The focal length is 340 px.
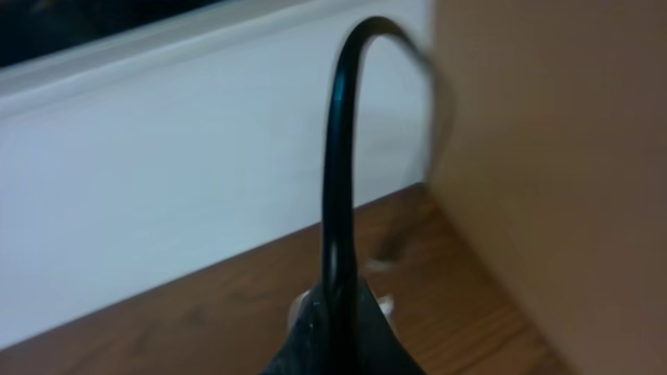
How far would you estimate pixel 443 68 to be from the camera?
1.464ft

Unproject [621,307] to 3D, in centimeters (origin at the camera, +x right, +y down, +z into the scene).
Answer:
(27.5, 11.5, 31.6)

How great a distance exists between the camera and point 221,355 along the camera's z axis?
0.499m

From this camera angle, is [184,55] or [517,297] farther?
[517,297]

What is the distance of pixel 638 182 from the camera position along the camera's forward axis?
0.841 ft

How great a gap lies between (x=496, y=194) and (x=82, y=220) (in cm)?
54.8

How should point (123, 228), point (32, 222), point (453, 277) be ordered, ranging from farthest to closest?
point (453, 277) → point (123, 228) → point (32, 222)

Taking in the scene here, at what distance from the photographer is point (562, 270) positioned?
0.375 meters

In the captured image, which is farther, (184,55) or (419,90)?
(419,90)

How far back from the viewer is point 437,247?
56.5cm

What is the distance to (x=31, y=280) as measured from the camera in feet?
1.591

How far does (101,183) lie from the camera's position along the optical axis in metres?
0.421

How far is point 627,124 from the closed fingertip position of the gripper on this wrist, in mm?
280

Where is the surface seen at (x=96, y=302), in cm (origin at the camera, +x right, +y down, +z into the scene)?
(-39.5, 19.8, 56.6)

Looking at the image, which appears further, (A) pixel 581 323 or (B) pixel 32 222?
(B) pixel 32 222

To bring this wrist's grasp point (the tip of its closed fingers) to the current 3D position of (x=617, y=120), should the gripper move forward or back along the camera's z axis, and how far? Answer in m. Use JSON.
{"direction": "forward", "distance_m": 0.159}

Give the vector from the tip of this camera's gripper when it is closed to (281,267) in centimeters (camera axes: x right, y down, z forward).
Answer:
(-8.3, 10.5, 48.7)

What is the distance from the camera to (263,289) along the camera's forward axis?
1.839ft

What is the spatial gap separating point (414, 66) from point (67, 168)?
1.498ft

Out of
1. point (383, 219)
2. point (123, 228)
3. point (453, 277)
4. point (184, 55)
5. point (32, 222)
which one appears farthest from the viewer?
point (383, 219)

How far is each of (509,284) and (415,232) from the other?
0.162m

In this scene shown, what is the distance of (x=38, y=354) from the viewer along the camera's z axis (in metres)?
0.539

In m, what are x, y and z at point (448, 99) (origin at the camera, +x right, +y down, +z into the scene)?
(0.162, -0.118, 0.462)

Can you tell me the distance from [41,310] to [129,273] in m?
0.143

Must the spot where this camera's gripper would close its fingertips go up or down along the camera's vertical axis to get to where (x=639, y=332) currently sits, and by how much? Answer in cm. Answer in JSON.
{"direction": "down", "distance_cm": 10.1}

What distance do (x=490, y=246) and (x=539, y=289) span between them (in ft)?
0.306

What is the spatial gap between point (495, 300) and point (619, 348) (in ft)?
0.540
